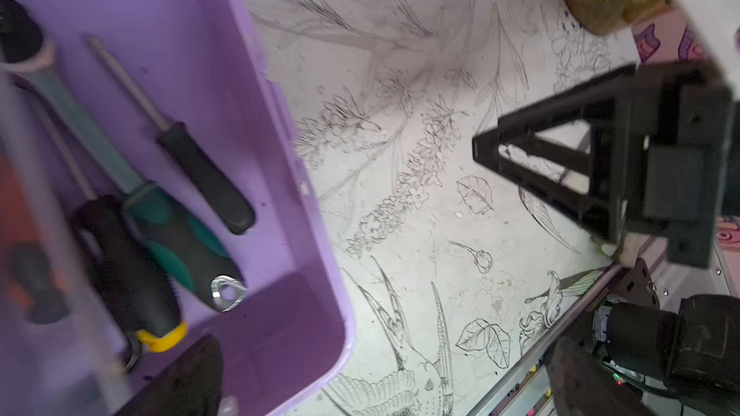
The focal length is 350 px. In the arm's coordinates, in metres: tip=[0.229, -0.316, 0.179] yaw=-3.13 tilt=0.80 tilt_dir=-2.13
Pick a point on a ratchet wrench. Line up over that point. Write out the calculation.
Ratchet wrench: pixel (164, 226)
Going straight down, the gripper lands at: (270, 278)
Gap right in the picture: about -0.064 m
Gap up in the picture: about 0.034 m
Picture right, in the arm's axes = (cos(yaw), sin(yaw)) = (cos(-3.13), sin(-3.13)) = (-1.000, -0.012)
Picture up, in the arm's axes = (-sin(yaw), cos(yaw)) = (0.012, -1.000)
Move = gap right * picture right + gap up * picture up = -0.064 * (-1.000, -0.012) + 0.034 * (0.012, -1.000) = (0.064, -0.033) m
New position = tip + move = (0.229, -0.316) + (0.064, -0.033) = (0.293, -0.349) m
Distance to move = sqrt(0.064^2 + (-0.033)^2) = 0.072 m
Lined up to begin with (within 0.02 m)? 0.072 >= 0.02, so no
